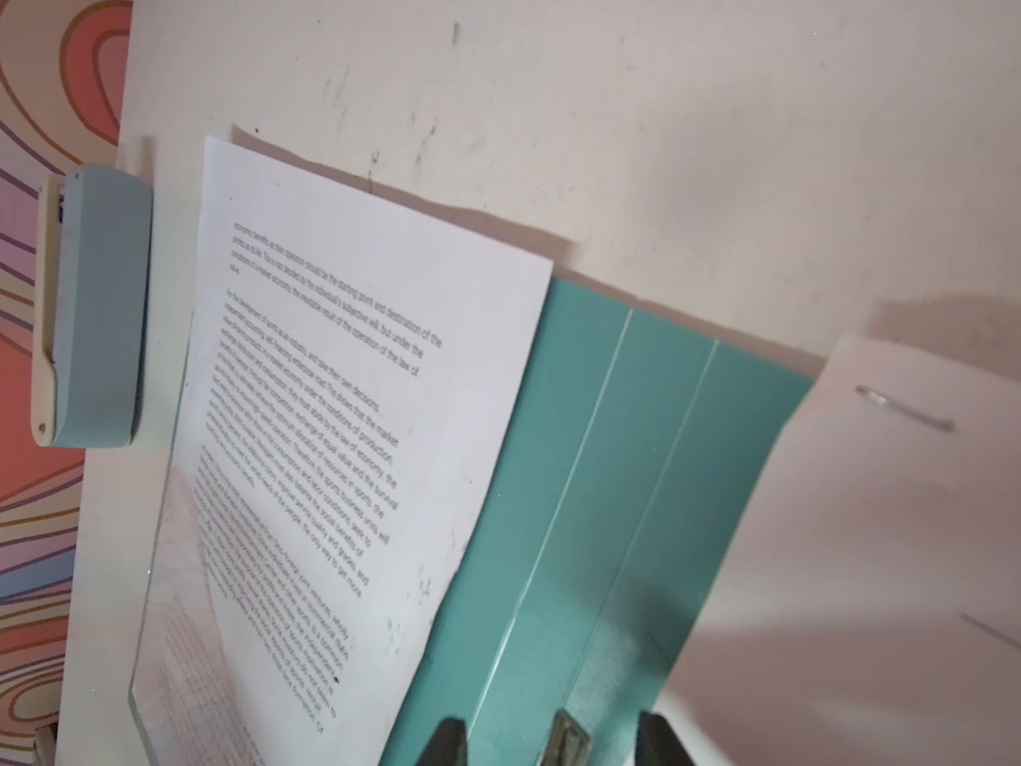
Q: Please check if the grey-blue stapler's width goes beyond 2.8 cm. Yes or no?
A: Yes.
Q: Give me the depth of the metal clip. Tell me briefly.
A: From the lens, the metal clip is about 11.9 cm away.
